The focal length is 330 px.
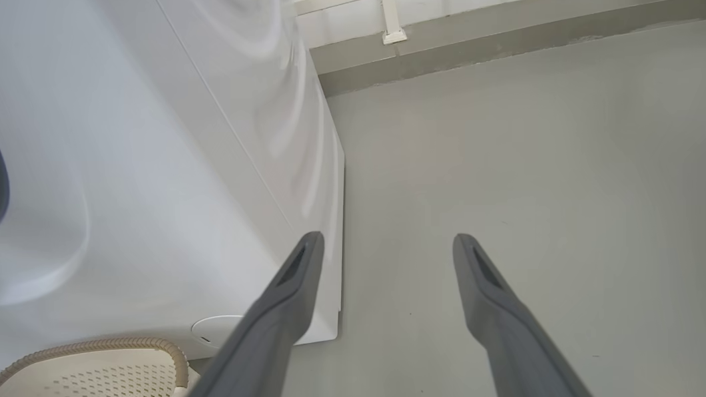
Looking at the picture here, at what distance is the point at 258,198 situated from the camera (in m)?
0.29

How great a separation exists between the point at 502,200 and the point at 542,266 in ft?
0.43

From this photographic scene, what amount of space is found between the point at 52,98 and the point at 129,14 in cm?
6.8

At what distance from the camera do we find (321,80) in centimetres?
91.0

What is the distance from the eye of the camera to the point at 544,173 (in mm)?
539

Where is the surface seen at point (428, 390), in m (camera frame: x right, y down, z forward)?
(0.085, 0.216, 0.372)

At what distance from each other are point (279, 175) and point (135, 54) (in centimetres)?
17.3

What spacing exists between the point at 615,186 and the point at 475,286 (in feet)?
1.79

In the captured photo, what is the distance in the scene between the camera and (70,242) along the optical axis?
296 mm

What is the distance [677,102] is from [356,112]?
2.195ft

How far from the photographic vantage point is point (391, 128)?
2.470 ft

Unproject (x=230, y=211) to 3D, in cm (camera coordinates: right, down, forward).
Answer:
(-9.1, 1.0, 25.5)

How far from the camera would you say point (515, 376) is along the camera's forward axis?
0.06 metres

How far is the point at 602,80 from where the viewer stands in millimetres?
668

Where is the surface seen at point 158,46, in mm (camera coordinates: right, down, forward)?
(-113, -89, 195)

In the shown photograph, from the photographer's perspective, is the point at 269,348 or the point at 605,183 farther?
the point at 605,183

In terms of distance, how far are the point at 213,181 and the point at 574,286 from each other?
1.403 feet

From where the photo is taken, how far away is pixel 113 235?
27.4cm

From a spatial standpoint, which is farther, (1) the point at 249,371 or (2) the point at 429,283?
(2) the point at 429,283

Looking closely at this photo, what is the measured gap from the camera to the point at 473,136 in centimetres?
65.8

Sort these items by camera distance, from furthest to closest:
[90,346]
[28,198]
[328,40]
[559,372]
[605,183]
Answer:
[328,40] → [605,183] → [90,346] → [28,198] → [559,372]

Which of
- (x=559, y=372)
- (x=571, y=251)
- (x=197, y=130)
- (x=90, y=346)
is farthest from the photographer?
(x=571, y=251)

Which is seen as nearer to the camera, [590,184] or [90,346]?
[90,346]
